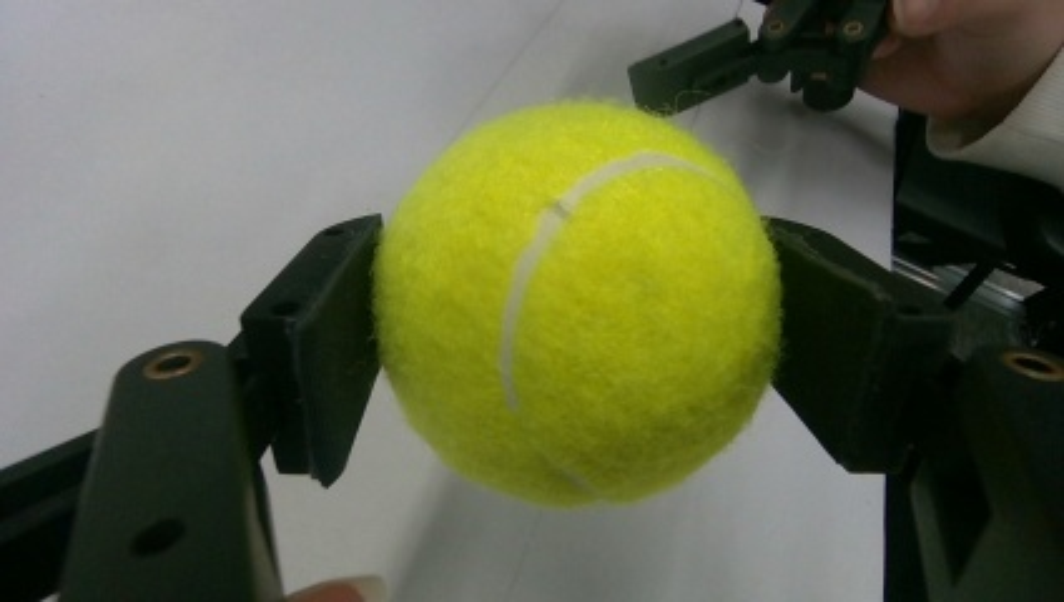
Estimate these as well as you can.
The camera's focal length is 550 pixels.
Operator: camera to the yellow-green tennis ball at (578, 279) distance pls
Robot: It's roughly 7.7 cm from the lens.
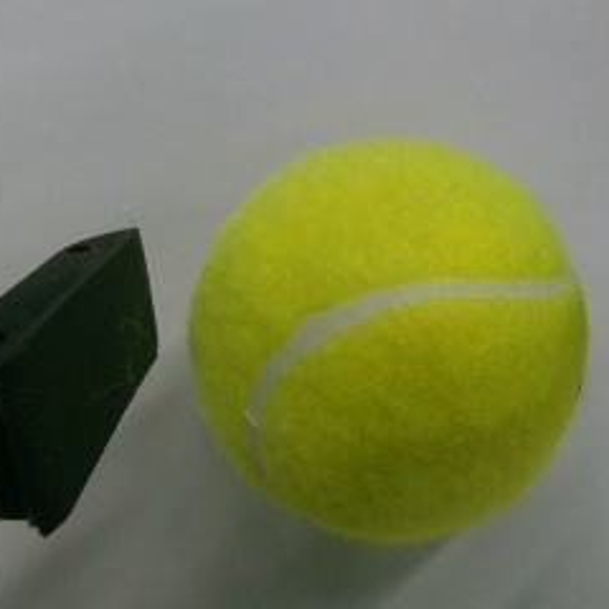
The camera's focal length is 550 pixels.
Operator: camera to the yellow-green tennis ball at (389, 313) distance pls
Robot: It's roughly 6.6 cm from the lens.
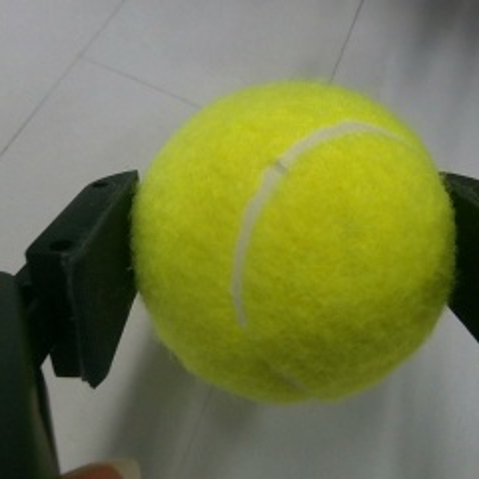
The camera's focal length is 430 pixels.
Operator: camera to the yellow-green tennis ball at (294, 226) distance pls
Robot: It's roughly 7.6 cm from the lens.
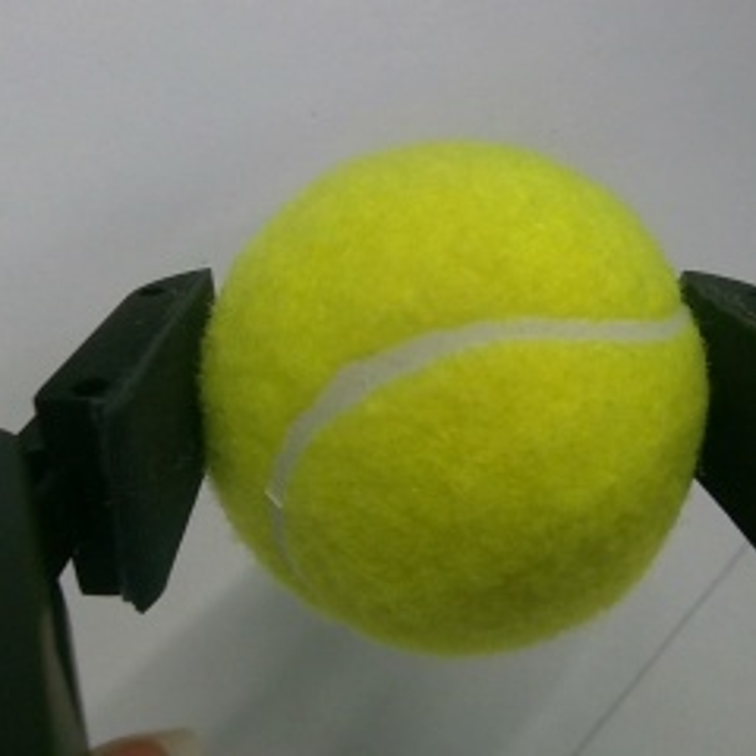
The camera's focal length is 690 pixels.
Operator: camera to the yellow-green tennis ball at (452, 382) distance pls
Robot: It's roughly 7.7 cm from the lens.
